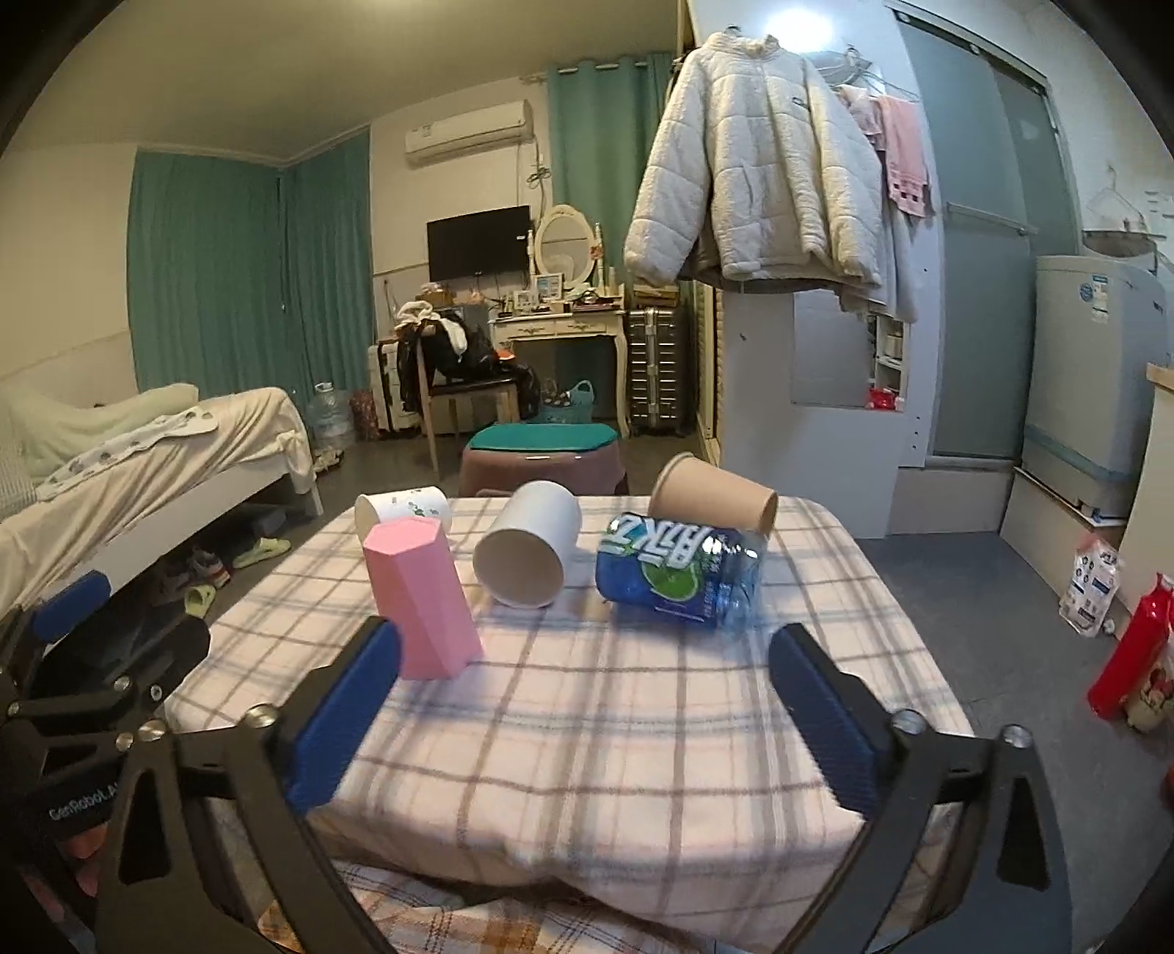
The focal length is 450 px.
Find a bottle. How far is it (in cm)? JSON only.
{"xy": [678, 569], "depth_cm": 27.9}
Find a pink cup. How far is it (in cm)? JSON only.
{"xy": [422, 601], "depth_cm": 24.8}
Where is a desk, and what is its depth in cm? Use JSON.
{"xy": [624, 734], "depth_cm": 22.1}
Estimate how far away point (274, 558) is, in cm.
138.8
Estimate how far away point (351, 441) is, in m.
2.697
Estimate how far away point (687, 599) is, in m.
0.279
